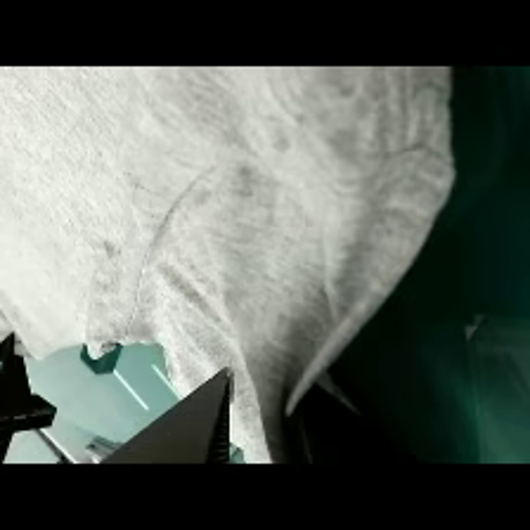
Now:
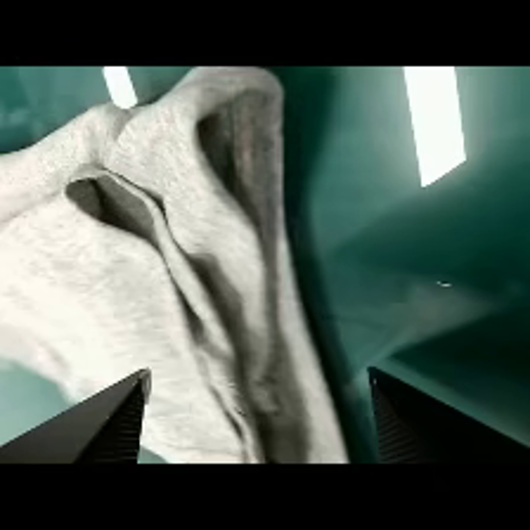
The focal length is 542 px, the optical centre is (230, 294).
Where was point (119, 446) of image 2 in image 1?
on the gripper
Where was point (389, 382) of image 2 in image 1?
on the gripper
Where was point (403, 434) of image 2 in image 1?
on the gripper
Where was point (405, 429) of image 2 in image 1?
on the gripper
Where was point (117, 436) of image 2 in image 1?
on the gripper
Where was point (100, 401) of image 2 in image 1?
on the gripper
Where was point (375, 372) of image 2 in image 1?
on the gripper
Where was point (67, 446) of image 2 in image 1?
on the gripper
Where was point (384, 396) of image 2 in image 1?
on the gripper
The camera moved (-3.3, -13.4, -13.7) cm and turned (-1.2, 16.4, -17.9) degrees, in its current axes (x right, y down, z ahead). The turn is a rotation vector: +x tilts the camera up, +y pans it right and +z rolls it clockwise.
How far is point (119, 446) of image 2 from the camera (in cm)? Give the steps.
In image 1: it moves with the camera, so can't triangulate
Estimated depth ≈ 16.8 cm
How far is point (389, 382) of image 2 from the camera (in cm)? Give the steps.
In image 1: it moves with the camera, so can't triangulate
Estimated depth ≈ 17.9 cm
